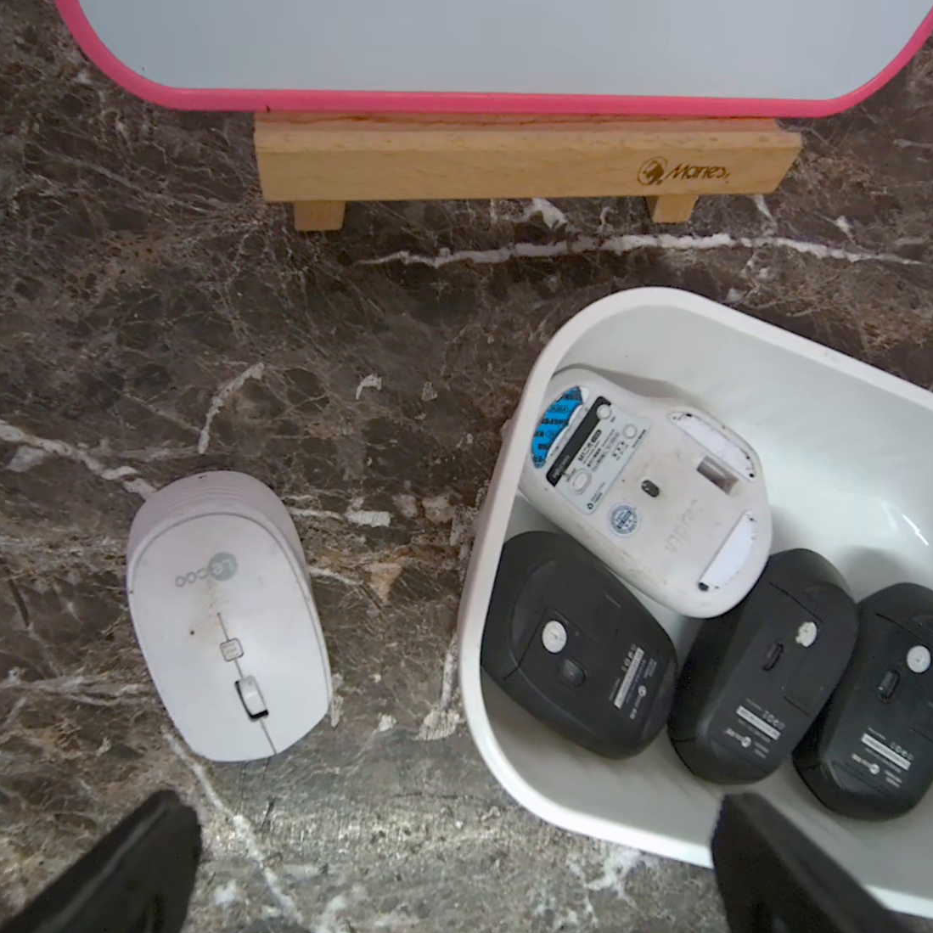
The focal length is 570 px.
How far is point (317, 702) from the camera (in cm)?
20.7
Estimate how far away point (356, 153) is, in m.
0.175
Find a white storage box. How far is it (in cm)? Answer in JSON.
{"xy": [924, 494], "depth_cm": 26.3}
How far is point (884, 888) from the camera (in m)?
0.197
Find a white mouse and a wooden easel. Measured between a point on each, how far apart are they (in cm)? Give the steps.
White mouse: at (222, 604), depth ≈ 19.0 cm
Wooden easel: at (329, 158), depth ≈ 17.5 cm
Difference across the image ≈ 13.6 cm
Depth difference = 19.0 − 17.5 = 1.5 cm
Total distance = √(difference across the image² + depth difference²) = √(13.6² + 1.5²) = 13.7 cm
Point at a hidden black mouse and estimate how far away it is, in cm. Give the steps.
Location: (578, 654)
Edge pixels: (521, 705), (628, 587)
Span in pixels = √((628 − 521)² + (705 − 587)²) = 159 px
True span ≈ 5.8 cm
Depth = focal length × true span / span in pixels = 570 × 5.8 / 159 = 20.8 cm
